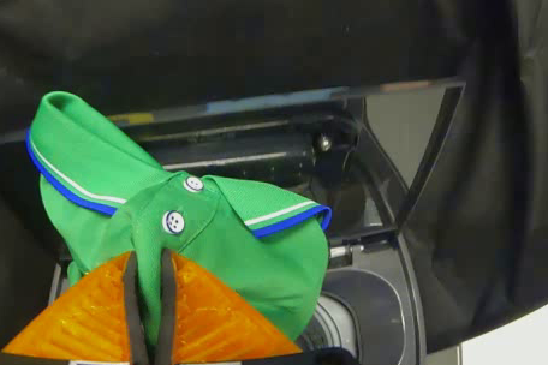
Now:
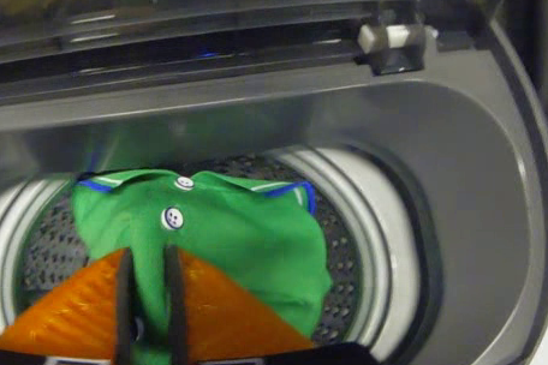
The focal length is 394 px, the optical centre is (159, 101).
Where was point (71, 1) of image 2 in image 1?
hidden
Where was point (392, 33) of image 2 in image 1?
[341, 251]
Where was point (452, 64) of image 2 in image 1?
[375, 261]
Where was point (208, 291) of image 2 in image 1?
on the gripper
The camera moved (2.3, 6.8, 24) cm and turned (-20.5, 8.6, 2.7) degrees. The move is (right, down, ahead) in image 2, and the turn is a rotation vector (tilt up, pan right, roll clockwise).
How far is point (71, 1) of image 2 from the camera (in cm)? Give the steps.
In image 1: hidden, so can't triangulate
Depth by eye ~ 15.9 cm
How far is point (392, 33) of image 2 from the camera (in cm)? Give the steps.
In image 1: (341, 251)
Lens distortion: too large to triangulate
Depth by eye ~ 15.6 cm
